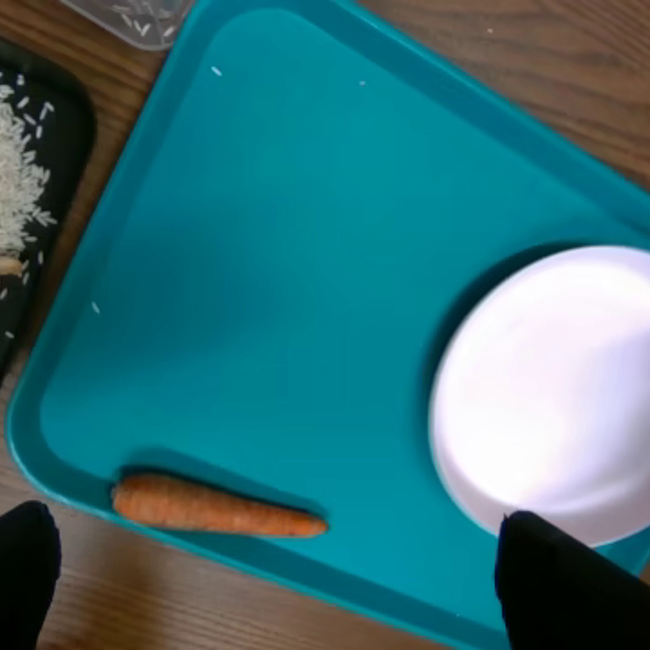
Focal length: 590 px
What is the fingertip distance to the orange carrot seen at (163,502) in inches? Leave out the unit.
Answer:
9.8
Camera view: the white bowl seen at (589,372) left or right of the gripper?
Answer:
right
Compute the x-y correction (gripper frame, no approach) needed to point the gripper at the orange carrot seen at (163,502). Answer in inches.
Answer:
2.5 left; 6.3 down
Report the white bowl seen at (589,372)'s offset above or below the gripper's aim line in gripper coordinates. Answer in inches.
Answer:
4.4 down
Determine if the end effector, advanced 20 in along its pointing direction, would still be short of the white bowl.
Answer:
no
